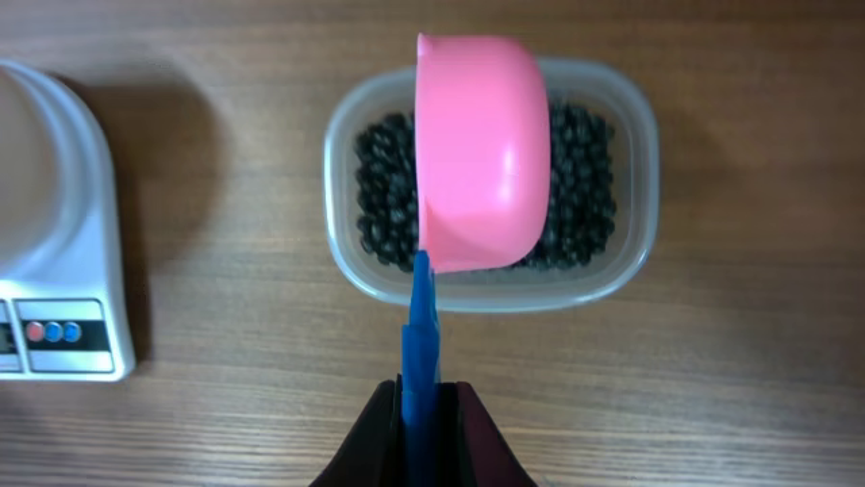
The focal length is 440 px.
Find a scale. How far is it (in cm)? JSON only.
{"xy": [64, 325], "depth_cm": 30.1}
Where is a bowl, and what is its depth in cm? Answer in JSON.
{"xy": [503, 290], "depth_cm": 22.5}
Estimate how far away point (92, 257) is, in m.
0.291
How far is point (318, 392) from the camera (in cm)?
30.8
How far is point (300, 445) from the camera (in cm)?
31.3
